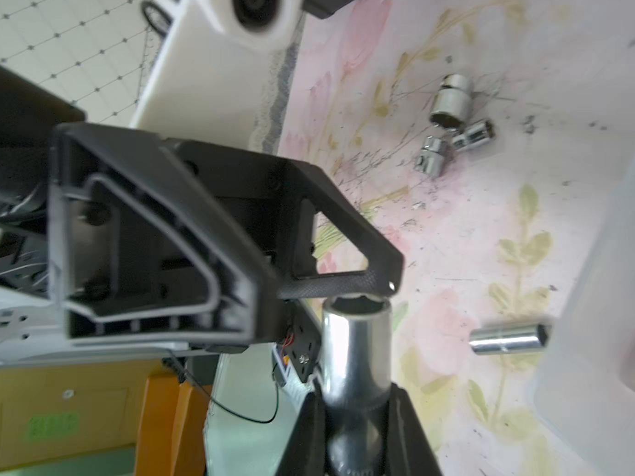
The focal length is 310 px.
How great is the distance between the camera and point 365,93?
1.278 feet

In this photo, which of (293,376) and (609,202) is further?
(293,376)

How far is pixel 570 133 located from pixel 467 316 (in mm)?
136

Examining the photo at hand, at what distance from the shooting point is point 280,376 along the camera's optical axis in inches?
19.99

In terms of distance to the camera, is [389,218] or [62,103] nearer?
[62,103]

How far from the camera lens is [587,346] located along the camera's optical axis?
0.160 meters

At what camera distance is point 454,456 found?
0.752ft

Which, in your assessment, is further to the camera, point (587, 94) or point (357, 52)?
point (357, 52)

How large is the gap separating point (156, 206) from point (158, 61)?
6.8 centimetres

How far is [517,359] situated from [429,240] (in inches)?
4.42

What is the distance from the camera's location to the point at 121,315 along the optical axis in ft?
0.325

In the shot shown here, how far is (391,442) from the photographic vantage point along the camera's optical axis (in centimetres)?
7.1

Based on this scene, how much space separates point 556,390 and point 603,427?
0.025 metres

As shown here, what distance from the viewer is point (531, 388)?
7.26 inches

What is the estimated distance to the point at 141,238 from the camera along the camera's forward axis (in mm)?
109

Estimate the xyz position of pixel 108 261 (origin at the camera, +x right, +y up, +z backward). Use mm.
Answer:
(-69, -7, -112)

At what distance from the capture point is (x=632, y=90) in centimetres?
15.0

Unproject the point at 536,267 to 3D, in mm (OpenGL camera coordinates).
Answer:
(144, -18, -188)

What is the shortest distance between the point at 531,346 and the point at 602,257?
66mm

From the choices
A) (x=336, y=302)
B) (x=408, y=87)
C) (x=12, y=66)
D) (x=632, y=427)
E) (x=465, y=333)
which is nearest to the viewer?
(x=336, y=302)

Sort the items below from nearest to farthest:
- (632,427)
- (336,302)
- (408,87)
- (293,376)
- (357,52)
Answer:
(336,302) → (632,427) → (408,87) → (357,52) → (293,376)

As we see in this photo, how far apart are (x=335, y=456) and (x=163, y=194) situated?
7.2cm

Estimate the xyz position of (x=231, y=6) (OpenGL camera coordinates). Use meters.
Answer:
(-0.030, 0.078, -0.114)
